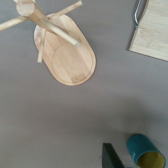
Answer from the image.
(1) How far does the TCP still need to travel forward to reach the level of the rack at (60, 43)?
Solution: Approx. 35.9 cm
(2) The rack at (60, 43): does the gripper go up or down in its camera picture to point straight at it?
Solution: Up
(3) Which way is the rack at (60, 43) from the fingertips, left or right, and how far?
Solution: Right: 0.6 cm
